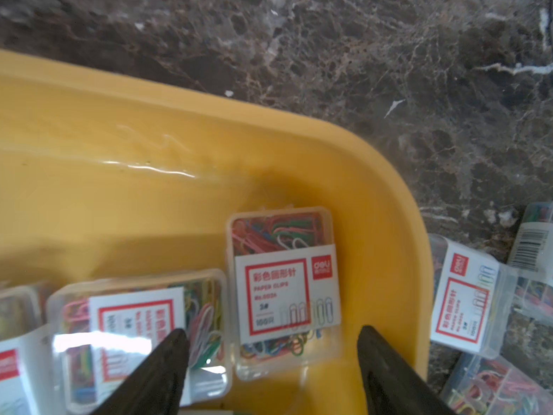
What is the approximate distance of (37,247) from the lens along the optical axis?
4.40 inches

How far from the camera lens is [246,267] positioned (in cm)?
10.4

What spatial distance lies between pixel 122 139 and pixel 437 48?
193mm

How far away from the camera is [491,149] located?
0.539 feet

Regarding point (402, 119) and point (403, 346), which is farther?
point (402, 119)

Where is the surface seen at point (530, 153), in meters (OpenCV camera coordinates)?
(0.181, -0.036, 0.170)

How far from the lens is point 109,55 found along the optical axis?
12.1 cm

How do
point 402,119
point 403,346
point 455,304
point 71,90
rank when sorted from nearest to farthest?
point 71,90, point 403,346, point 455,304, point 402,119

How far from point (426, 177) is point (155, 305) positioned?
167 mm

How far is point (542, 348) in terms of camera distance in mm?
173

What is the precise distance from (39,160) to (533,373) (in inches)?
13.02

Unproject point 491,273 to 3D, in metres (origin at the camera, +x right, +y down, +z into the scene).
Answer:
(0.120, 0.034, 0.135)

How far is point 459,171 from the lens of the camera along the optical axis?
16.0 centimetres

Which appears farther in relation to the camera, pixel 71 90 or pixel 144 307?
pixel 144 307

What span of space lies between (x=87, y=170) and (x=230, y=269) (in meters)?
0.09

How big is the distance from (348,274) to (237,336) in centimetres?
5.7

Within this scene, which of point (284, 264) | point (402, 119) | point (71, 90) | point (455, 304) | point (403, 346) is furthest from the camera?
point (402, 119)

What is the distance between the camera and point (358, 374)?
0.335ft

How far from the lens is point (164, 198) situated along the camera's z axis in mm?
122

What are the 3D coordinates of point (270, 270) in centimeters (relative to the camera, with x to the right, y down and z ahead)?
(-0.3, 2.6, 10.6)

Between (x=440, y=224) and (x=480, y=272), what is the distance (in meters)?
0.03

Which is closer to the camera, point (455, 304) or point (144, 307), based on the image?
point (144, 307)

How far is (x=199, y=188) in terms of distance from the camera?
0.409ft
